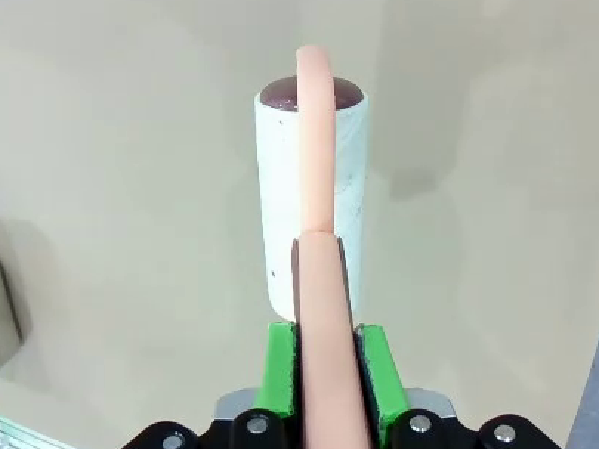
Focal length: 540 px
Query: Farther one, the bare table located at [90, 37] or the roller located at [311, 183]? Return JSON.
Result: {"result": "bare table"}
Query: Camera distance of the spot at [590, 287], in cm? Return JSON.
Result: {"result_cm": 31}
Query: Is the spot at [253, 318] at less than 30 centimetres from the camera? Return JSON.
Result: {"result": false}
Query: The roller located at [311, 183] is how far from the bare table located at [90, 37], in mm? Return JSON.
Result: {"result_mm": 267}
